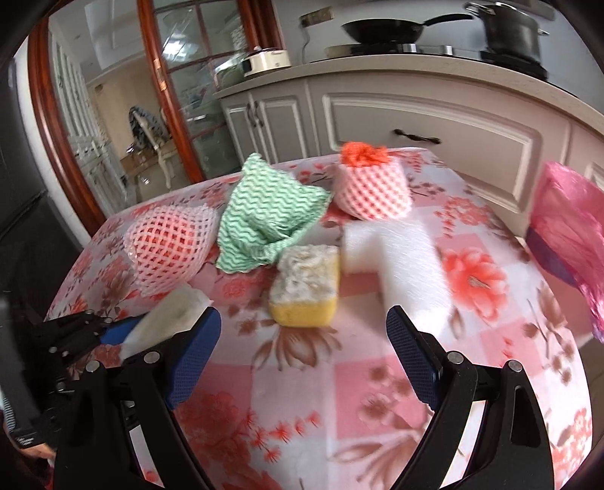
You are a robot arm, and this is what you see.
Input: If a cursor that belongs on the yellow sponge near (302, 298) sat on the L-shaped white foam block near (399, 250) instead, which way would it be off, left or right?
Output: right
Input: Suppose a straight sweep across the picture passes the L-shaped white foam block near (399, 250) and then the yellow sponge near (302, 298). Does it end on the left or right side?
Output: left
